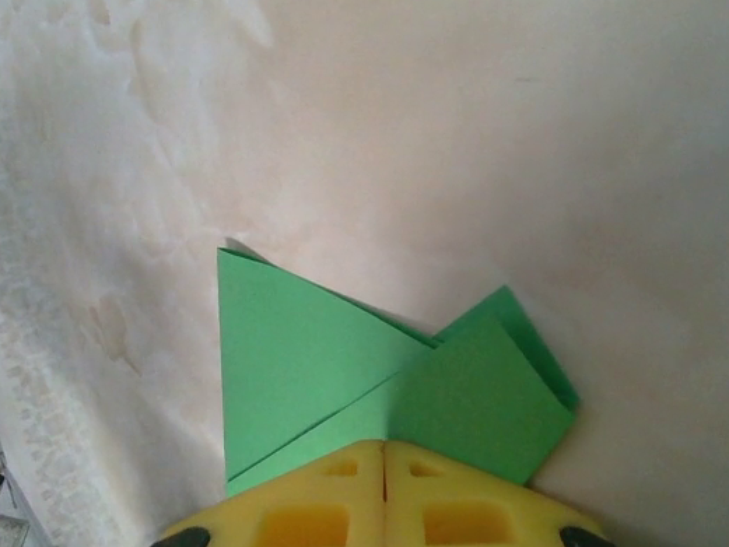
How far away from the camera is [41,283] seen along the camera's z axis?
10.73 inches

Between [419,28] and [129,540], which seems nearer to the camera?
[419,28]

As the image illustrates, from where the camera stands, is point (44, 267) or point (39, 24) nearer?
point (39, 24)

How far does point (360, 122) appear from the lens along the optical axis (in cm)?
8.0

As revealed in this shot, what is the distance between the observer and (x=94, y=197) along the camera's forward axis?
179mm

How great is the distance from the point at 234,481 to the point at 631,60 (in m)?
0.133

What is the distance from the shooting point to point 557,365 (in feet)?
0.216

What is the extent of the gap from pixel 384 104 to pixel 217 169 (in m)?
0.051

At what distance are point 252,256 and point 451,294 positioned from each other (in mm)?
52

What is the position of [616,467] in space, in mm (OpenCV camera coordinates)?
(29, 23, 64)

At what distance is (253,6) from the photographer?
9.2 cm

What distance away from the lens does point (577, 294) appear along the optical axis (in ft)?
0.202

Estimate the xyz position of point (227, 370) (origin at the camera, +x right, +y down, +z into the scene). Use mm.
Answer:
(-33, 23, 133)

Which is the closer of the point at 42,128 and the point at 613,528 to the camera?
the point at 613,528

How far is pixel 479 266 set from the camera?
71 mm

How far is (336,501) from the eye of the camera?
72 millimetres

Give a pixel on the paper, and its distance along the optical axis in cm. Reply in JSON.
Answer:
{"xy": [325, 368], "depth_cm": 10.2}

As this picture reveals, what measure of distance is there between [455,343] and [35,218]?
235 millimetres
